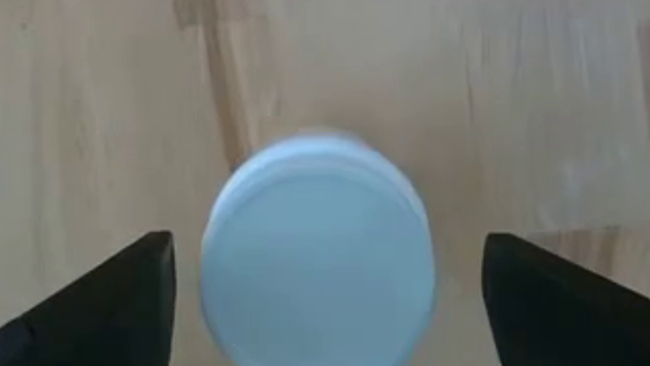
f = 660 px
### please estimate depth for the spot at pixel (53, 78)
From the viewpoint of this photo, the spot at pixel (53, 78) is 16.3 cm away.

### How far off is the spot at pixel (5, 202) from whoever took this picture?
The z-distance from the camera to the spot at pixel (5, 202) is 16.7 cm.

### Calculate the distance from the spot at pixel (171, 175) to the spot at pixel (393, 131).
In the real scene, the spot at pixel (171, 175) and the spot at pixel (393, 131) are separated by 5.7 cm, point to point.

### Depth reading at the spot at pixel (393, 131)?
Relative to the camera, the spot at pixel (393, 131) sits at a depth of 16.6 cm.

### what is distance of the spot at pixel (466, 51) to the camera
Along the camera's viewing axis, the spot at pixel (466, 51) is 16.4 cm out.

